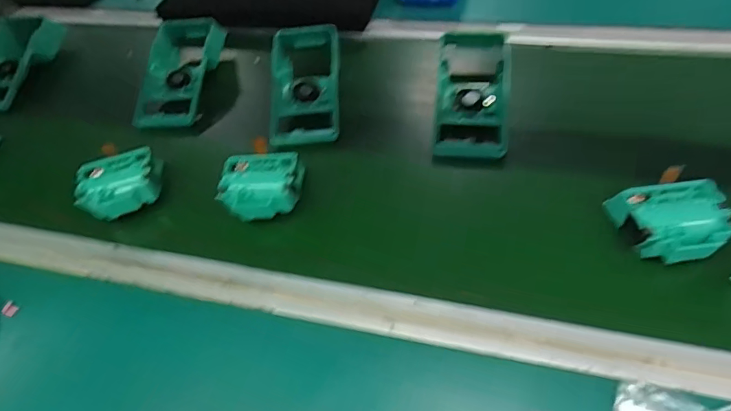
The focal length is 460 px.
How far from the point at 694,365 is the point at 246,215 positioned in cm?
39.6

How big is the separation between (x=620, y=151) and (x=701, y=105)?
0.121 metres

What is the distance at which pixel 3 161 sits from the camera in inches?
23.88

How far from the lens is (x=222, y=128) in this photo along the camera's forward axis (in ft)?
2.013

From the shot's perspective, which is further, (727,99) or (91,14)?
(91,14)

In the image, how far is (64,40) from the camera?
0.703 metres

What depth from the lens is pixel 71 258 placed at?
1.485 ft

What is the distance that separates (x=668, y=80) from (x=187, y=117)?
677 millimetres

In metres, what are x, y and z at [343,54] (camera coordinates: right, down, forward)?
(-0.031, -0.212, 0.644)

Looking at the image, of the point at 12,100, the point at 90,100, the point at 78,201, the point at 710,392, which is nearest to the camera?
the point at 710,392

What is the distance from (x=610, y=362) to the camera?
13.62 inches

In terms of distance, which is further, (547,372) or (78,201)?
(78,201)

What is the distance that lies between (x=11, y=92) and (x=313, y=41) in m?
0.418

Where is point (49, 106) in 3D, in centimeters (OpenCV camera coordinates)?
(-50.6, -15.8, 73.5)

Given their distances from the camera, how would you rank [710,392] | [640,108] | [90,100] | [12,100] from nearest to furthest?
1. [710,392]
2. [12,100]
3. [640,108]
4. [90,100]

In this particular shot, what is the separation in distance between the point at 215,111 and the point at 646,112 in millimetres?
638

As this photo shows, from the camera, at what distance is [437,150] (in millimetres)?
507

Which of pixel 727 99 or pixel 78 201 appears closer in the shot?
pixel 78 201

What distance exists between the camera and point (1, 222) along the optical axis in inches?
27.54

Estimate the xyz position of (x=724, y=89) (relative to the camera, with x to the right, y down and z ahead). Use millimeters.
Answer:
(502, -163, 641)

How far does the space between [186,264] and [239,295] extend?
0.229 ft

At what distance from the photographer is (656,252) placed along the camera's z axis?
37.7 centimetres

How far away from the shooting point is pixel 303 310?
41.0cm
